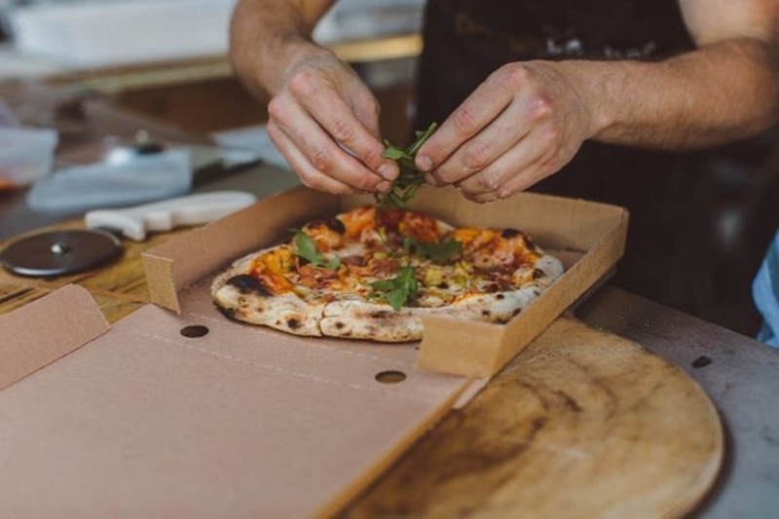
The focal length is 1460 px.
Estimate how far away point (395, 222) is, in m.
1.25
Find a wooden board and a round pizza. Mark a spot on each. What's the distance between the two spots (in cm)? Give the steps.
Wooden board: at (565, 438), depth ≈ 93.9 cm
Round pizza: at (384, 276), depth ≈ 116.3 cm
Offset in the image plane ≈ 15.5 cm
Depth offset = 116.3 - 93.9 = 22.4 cm
Distance = √(offset in the image plane² + depth offset²) = √(15.5² + 22.4²) = 27.2 cm
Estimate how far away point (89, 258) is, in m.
1.25
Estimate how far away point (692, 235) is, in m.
1.54
